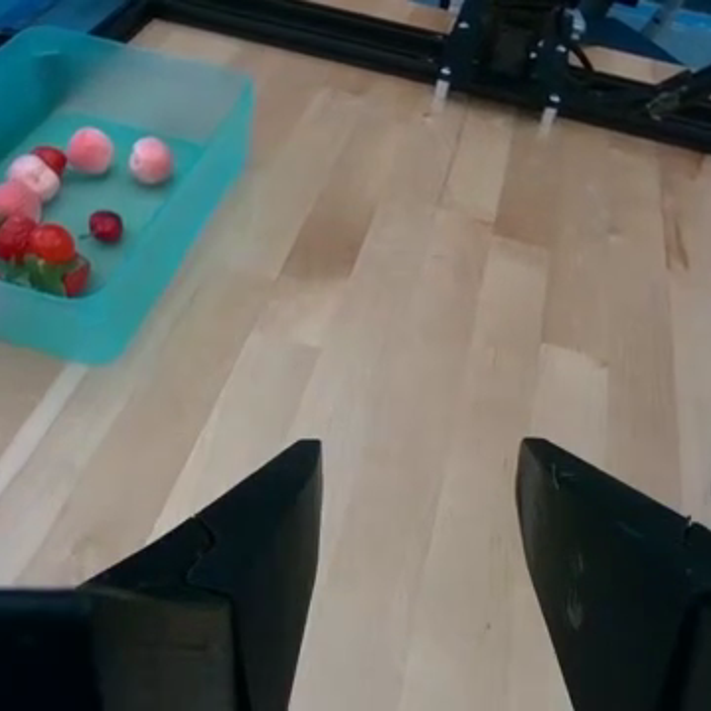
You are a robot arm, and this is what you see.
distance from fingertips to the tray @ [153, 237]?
323 mm
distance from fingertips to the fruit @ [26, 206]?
424 mm
